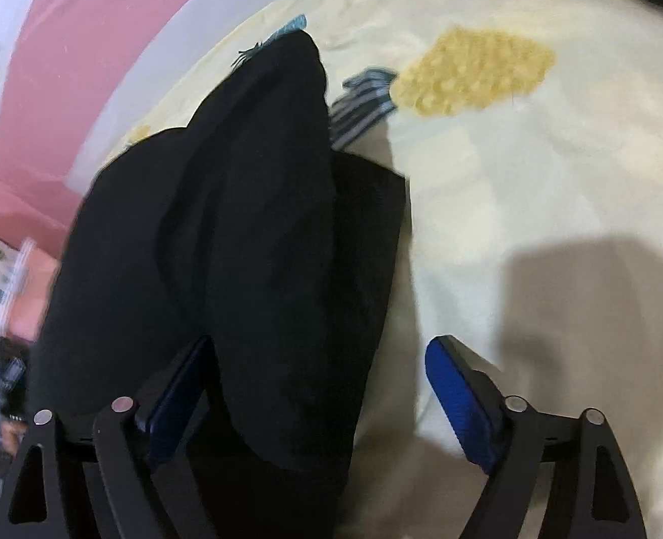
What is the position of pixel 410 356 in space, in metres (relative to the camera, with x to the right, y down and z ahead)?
(0.029, 0.032, 0.109)

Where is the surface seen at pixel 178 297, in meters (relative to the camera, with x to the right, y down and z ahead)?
(-0.066, 0.013, 0.122)

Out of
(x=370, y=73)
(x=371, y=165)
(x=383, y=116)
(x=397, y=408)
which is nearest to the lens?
(x=397, y=408)

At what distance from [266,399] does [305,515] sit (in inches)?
1.85

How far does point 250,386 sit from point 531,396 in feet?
0.297

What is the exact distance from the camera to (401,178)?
14.3cm

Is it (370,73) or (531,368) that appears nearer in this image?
(531,368)

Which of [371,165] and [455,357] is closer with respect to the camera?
[455,357]

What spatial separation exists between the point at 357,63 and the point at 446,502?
0.940 ft

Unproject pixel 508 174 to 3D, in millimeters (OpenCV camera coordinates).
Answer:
(77, -40, 113)

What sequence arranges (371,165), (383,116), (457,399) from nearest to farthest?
1. (457,399)
2. (371,165)
3. (383,116)

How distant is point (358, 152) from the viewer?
173 mm

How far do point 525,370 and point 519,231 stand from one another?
2.03 inches

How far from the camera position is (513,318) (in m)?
0.093

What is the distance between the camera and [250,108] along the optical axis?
0.430ft

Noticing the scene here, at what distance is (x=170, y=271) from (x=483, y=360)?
0.430 ft

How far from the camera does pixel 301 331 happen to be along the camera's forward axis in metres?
0.095

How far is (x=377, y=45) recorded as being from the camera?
0.221 metres

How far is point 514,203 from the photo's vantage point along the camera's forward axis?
10.8 centimetres

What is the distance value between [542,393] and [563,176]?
8.4 centimetres

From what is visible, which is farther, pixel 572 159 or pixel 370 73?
pixel 370 73

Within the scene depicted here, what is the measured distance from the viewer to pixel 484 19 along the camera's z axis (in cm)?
16.3

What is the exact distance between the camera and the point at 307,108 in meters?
0.127
